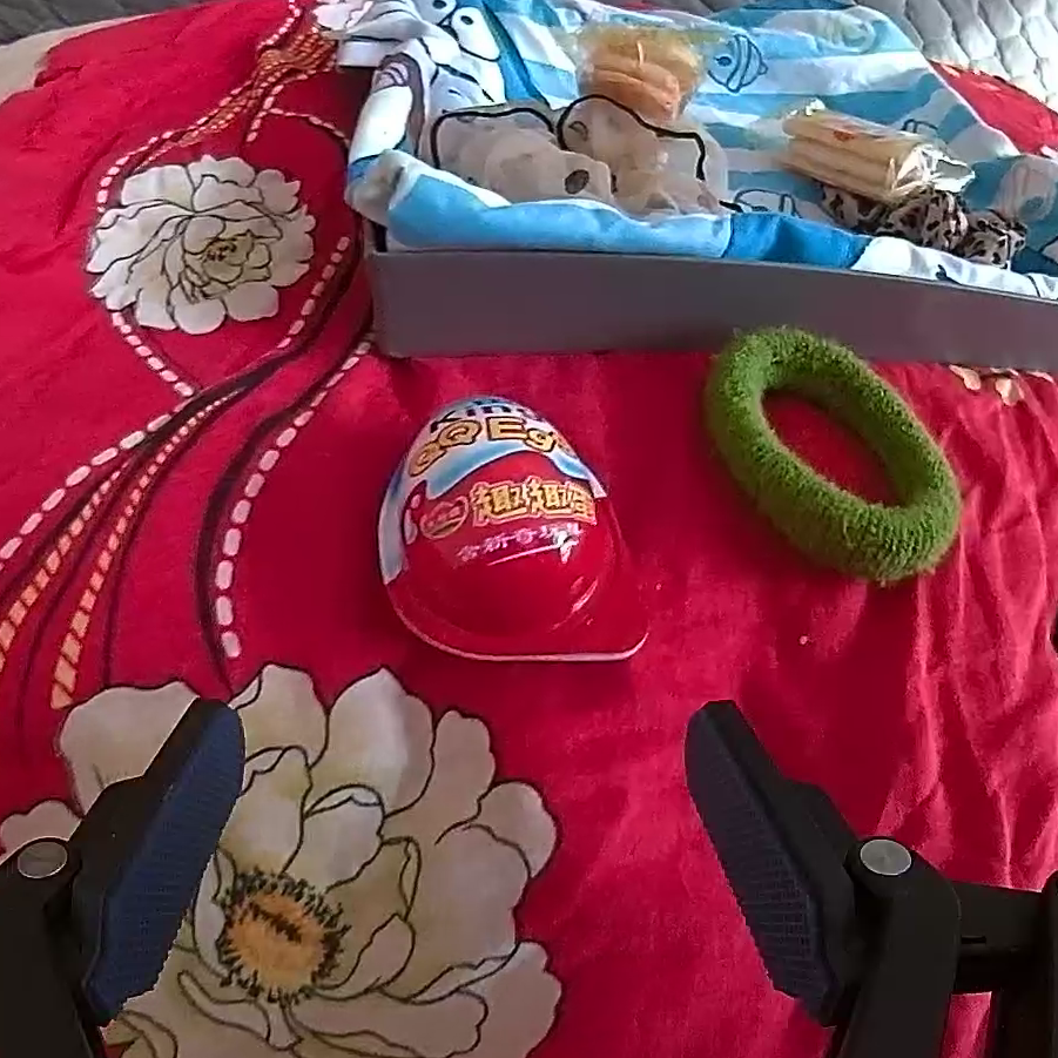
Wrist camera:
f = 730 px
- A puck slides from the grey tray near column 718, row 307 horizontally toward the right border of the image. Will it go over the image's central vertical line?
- no
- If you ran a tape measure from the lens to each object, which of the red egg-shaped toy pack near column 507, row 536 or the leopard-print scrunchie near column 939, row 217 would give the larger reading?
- the leopard-print scrunchie
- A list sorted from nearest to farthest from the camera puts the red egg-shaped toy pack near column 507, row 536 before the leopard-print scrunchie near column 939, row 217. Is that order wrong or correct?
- correct
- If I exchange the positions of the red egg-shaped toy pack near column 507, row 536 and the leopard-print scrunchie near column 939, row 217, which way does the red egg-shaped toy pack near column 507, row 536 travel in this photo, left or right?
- right
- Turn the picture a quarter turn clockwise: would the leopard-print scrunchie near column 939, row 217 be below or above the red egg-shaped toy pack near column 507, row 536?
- below
